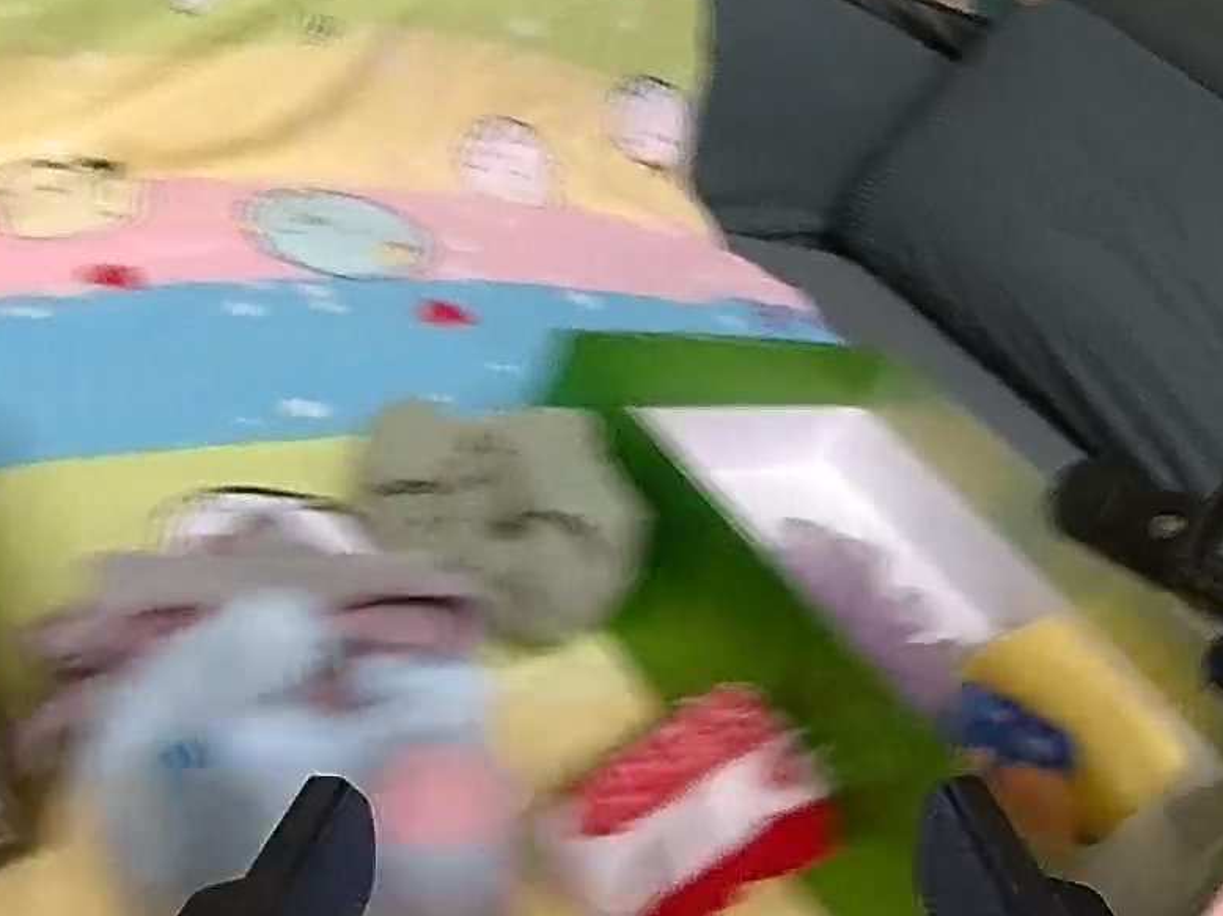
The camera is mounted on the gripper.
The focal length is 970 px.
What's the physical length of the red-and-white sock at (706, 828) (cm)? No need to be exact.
7 centimeters
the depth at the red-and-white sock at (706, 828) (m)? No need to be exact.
0.23 meters
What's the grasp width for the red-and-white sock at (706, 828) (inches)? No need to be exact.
2 inches
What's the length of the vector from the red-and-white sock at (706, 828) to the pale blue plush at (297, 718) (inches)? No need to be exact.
4 inches
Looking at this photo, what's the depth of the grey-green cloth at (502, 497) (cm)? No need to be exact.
29 centimeters
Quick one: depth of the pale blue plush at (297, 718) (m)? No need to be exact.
0.18 meters
